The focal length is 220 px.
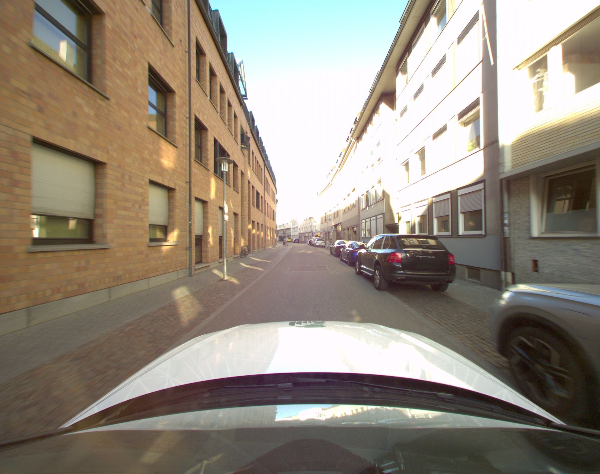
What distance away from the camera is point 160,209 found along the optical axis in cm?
825

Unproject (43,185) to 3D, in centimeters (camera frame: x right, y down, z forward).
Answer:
(-534, -101, 460)

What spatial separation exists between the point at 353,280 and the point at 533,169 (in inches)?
215

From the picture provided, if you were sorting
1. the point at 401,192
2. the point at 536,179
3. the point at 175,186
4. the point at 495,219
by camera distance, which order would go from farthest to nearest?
1. the point at 401,192
2. the point at 175,186
3. the point at 495,219
4. the point at 536,179

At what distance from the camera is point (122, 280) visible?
6.12 meters

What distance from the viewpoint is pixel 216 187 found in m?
12.8

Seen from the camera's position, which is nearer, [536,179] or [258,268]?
[536,179]

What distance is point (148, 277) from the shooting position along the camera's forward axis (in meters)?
7.14

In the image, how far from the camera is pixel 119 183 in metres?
6.06

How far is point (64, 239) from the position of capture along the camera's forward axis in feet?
16.5

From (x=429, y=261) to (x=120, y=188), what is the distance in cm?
849

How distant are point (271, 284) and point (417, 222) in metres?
8.03

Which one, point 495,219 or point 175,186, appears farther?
point 175,186

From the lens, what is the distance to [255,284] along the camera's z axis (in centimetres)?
755

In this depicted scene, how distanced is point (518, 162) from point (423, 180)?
4.97 m

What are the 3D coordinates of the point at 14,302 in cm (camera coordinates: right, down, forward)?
(-502, 114, 388)

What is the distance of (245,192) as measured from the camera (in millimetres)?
20327

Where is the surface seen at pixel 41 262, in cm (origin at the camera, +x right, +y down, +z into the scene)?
(-502, 50, 429)

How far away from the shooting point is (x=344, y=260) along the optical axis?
49.1 ft

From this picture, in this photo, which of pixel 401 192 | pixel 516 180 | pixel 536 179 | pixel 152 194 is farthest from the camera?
pixel 401 192

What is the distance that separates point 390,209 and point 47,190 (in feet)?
51.8

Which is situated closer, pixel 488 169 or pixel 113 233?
pixel 113 233

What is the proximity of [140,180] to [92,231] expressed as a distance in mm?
1965
